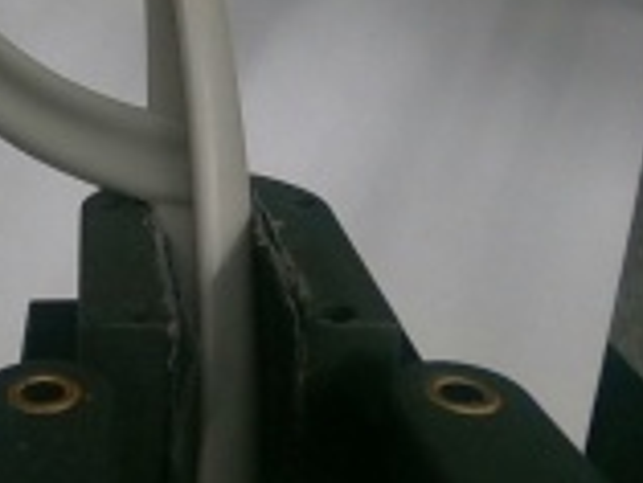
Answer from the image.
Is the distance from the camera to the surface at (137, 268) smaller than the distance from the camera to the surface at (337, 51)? Yes
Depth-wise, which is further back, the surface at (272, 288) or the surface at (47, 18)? The surface at (47, 18)
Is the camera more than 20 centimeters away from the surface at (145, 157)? No
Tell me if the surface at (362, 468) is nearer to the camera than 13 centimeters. Yes
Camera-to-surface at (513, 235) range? Approximately 35.1 centimeters
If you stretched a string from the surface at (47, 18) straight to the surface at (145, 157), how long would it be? Approximately 23.5 centimeters
